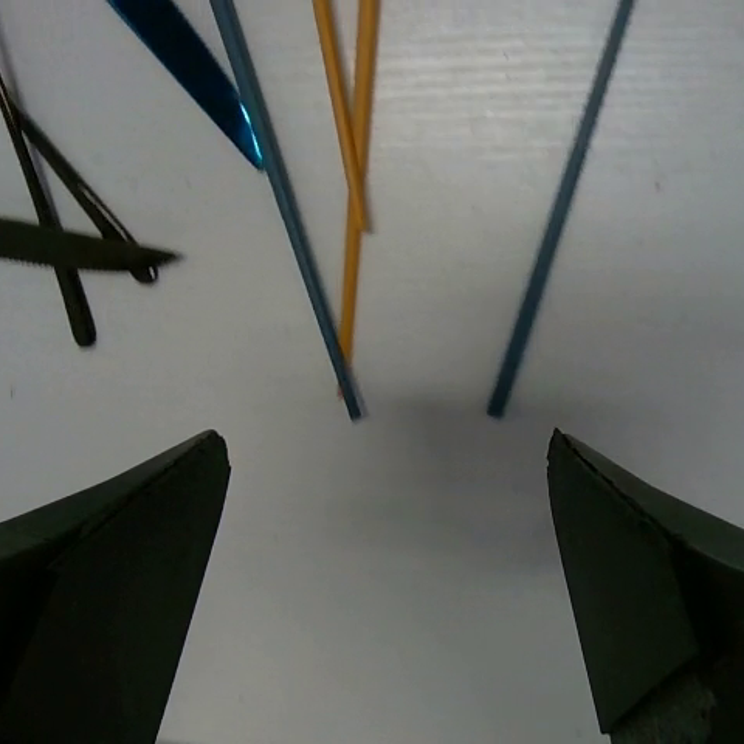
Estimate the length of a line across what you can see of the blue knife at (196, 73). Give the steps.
True size ≈ 1.6 cm
Opposite edges: (183, 86), (215, 58)
Apparent size = sqrt((215 - 183)^2 + (86 - 58)^2) = 43 px
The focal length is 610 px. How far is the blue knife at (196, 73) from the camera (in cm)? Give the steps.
Depth = focal length * true size / apparent size = 610 * 1.6 / 43 = 22.7 cm
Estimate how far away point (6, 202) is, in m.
0.256
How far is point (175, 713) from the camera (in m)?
0.324
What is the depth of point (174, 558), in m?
0.118
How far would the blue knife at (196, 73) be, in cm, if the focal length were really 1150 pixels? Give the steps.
Depth = focal length * true size / apparent size = 1150 * 1.6 / 43 = 42.8 cm
